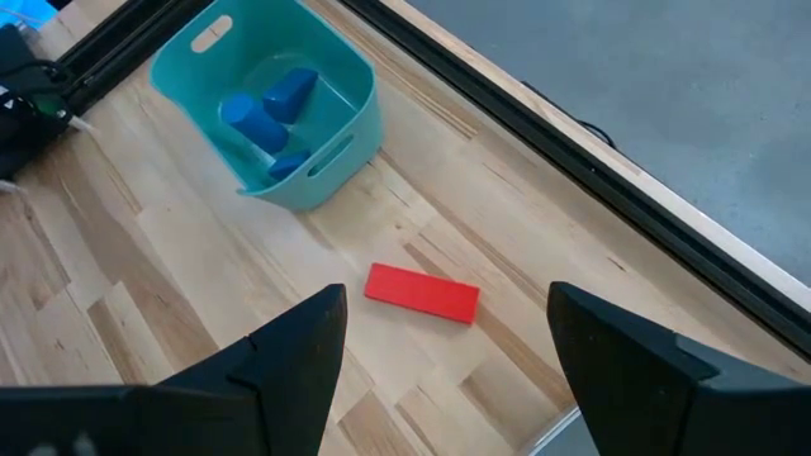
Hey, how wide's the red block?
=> My estimate is 2.8 centimetres.
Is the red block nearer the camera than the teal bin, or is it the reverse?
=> Should be the red block.
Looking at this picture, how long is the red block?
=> I'd put the red block at 8.9 centimetres.
